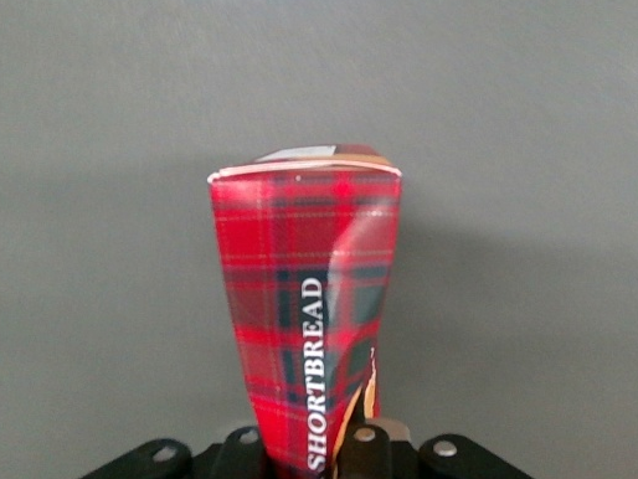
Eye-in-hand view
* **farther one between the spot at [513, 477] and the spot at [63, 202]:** The spot at [63, 202].
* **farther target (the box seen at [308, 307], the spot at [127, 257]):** The spot at [127, 257].
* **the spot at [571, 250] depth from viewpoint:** 27.6 cm.
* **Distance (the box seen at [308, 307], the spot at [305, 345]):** 0.9 cm.
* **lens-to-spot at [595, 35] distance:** 24.7 cm.
